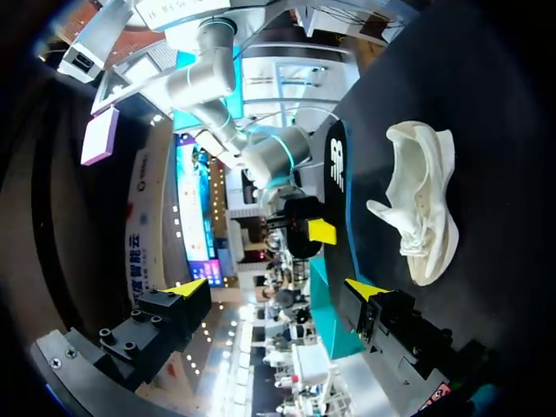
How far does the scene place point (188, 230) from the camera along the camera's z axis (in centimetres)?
675.5

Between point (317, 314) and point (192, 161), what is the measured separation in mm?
6916

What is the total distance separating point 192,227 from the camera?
22.171 feet

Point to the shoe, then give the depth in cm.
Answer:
(423, 201), 19.0 cm

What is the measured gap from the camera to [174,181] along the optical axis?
6154mm

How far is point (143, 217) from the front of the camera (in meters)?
4.96

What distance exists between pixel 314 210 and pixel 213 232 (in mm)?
7182

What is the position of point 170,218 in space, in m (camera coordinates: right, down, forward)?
(-3.914, 0.211, 6.006)

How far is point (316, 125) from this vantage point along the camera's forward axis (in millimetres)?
3042

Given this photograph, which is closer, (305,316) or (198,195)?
(305,316)

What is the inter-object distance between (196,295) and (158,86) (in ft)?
12.11

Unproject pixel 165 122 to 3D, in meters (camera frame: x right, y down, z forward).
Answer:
(-3.852, -3.118, 4.971)

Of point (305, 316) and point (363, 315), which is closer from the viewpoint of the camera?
point (363, 315)

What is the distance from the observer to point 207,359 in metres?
4.74

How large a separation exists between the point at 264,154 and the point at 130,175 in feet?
21.27

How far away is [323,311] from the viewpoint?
2.657 ft

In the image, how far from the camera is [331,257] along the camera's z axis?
0.23m

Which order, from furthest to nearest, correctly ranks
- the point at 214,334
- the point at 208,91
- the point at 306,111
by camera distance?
the point at 214,334
the point at 306,111
the point at 208,91
